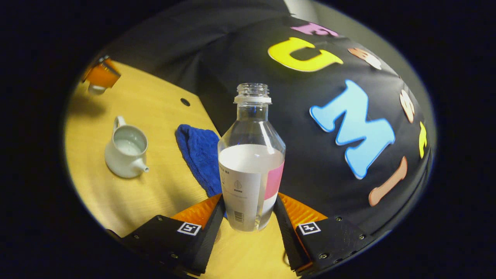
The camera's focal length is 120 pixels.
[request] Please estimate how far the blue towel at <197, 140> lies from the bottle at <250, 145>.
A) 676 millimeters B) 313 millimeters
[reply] B
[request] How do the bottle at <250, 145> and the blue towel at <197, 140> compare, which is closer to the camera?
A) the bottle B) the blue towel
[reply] A
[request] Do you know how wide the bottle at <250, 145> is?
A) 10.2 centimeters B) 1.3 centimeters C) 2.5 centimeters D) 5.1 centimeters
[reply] D
